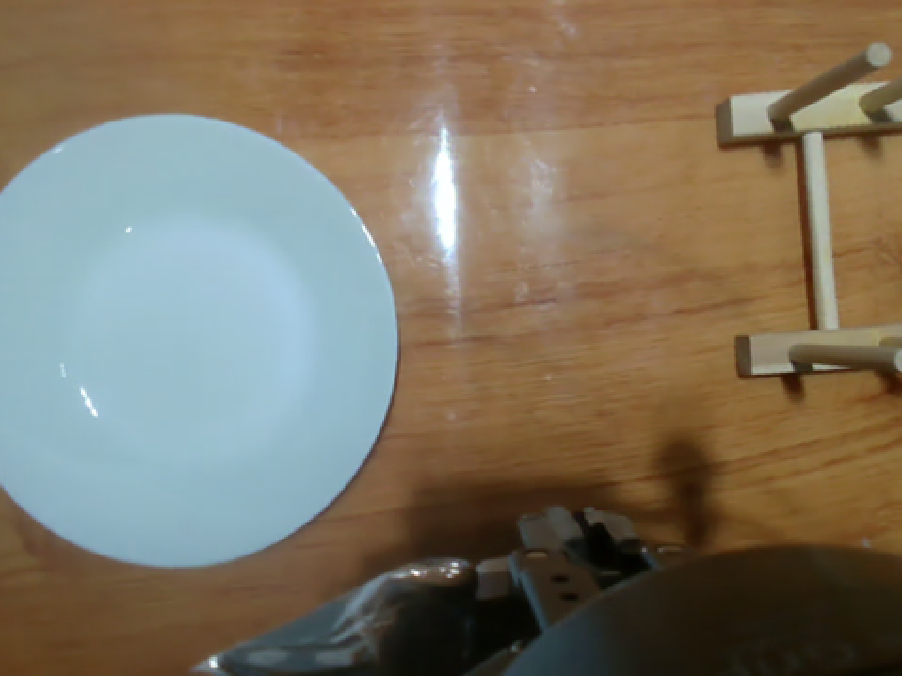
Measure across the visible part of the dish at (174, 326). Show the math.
True size ≈ 20.9 cm
Edge pixels: (172, 115), (172, 565)
Apparent size = 565 - 115 = 450 px
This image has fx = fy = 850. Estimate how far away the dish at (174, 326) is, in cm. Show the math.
Depth = focal length × true size / apparent size = 850 × 20.9 / 450 = 39.5 cm
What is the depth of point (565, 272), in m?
0.42
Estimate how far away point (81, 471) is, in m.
0.41
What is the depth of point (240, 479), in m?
0.41
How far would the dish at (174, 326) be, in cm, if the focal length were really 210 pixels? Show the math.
Depth = focal length × true size / apparent size = 210 × 20.9 / 450 = 9.8 cm
